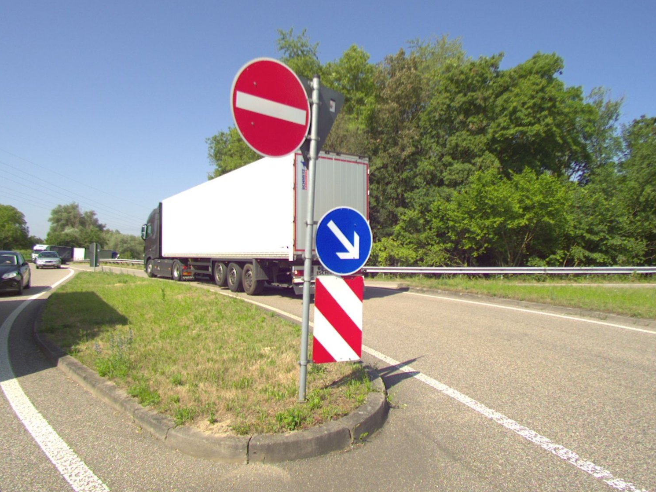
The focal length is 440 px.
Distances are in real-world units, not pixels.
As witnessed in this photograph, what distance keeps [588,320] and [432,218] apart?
22626 millimetres

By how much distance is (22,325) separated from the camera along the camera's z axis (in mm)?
8549

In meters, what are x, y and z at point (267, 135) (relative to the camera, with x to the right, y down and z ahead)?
(-0.49, -0.87, 3.53)

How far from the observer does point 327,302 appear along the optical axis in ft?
39.4

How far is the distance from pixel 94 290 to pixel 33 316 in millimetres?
5358

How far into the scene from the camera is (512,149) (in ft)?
109

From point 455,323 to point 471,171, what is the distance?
2638cm

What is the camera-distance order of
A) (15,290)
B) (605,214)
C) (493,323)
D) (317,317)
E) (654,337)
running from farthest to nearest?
(605,214) → (15,290) → (317,317) → (493,323) → (654,337)

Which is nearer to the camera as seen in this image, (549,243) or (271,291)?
(271,291)

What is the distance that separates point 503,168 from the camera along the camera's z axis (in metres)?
33.5

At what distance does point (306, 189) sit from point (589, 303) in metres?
6.99

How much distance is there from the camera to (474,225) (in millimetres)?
32308

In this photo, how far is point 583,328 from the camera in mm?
8306

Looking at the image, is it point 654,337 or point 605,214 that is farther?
point 605,214

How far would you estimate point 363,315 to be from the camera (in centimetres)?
972

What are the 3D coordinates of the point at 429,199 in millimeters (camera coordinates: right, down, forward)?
(7341, -3272, 32187)

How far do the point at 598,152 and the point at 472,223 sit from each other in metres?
25.6

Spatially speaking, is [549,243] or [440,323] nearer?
[440,323]

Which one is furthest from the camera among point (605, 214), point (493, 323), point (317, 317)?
point (605, 214)

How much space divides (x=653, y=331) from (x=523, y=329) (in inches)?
84.5

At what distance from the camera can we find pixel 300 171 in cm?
1087

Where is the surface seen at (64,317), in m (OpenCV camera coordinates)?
(-5.37, 1.41, 8.76)

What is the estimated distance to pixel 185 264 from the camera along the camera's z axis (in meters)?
19.8
